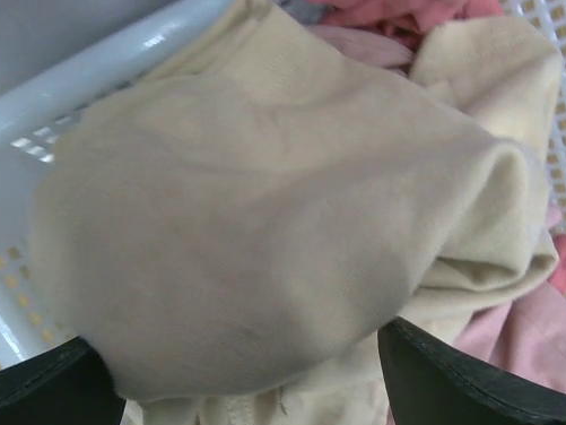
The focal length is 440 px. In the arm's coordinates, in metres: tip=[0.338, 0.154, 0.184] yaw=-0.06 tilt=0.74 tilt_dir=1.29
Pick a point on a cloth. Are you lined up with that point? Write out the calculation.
Cloth: at (231, 272)
Where the gripper would land if lowered straight down: (258, 324)
Error right in the picture: about -0.009 m
Error up in the picture: about 0.020 m
Picture right, in the arm's axes = (cos(yaw), sin(yaw)) = (cos(-0.06), sin(-0.06)) = (0.998, -0.060)
Picture up, in the arm's axes = (-sin(yaw), cos(yaw)) = (0.060, 0.998)
Move = error right * picture right + error up * picture up = -0.009 * (0.998, -0.060) + 0.020 * (0.060, 0.998) = (-0.008, 0.021) m
New position = tip + move = (0.338, 0.154) + (-0.008, 0.021) = (0.330, 0.175) m
Distance to move = sqrt((-0.008)^2 + 0.021^2) = 0.022 m
Lined up (within 0.02 m)? 0.022 >= 0.02, so no
